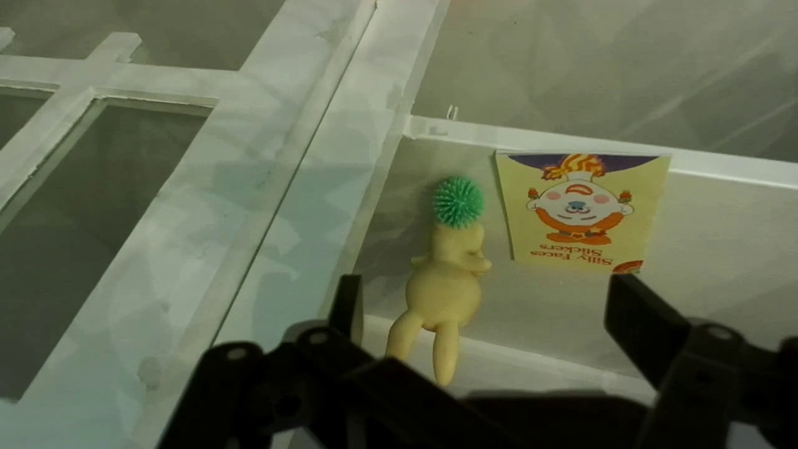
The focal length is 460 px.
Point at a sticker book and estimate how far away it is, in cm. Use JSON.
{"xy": [580, 209], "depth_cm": 33.6}
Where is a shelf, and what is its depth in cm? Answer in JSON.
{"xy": [717, 262], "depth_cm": 34.1}
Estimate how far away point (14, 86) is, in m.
0.363
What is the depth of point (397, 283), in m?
0.552
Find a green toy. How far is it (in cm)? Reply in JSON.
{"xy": [458, 201], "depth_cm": 33.3}
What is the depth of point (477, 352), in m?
0.645
